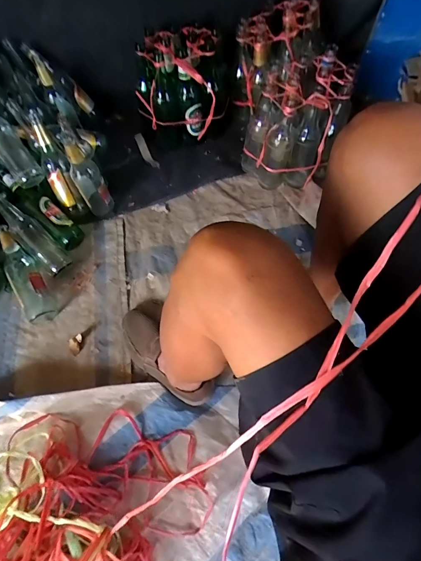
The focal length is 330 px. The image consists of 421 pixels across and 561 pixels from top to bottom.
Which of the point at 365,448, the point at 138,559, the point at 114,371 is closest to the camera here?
the point at 365,448

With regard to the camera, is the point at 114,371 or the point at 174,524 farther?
the point at 114,371

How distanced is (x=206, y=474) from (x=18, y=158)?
92.1cm

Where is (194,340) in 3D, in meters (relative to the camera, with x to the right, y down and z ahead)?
(-0.018, 0.067, 0.376)

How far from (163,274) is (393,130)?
25.34 inches

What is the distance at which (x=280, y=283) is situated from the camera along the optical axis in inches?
11.73

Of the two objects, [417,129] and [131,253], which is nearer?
[417,129]

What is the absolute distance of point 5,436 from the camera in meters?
0.728

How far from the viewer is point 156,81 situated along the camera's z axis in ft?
3.118

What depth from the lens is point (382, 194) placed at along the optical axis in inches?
15.58

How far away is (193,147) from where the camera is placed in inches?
42.71

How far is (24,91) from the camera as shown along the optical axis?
99.6 centimetres

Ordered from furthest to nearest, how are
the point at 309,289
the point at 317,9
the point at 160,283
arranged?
1. the point at 317,9
2. the point at 160,283
3. the point at 309,289

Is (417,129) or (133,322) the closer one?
(417,129)

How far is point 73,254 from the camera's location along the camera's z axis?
937mm

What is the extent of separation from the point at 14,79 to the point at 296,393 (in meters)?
1.159

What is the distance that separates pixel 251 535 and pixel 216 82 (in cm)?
119.1

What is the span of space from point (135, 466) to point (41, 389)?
280 millimetres

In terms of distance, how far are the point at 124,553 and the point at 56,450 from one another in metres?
0.240

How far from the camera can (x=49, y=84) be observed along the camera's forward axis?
3.330 feet

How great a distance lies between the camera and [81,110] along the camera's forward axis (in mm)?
1180

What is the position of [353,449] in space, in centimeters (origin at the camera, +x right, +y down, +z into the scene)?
(11.3, 13.4, 26.6)

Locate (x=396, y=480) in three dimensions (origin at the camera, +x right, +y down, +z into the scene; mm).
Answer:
(145, 156, 261)
